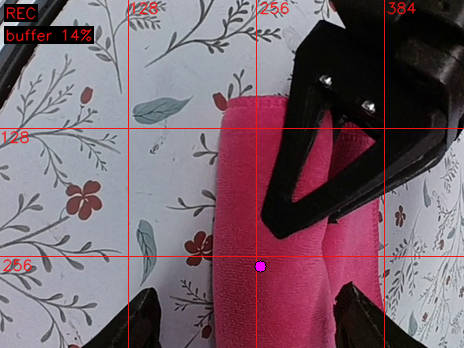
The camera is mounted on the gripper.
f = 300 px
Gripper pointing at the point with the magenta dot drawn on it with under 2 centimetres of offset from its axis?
yes
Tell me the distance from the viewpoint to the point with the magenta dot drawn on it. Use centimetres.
11.7 centimetres
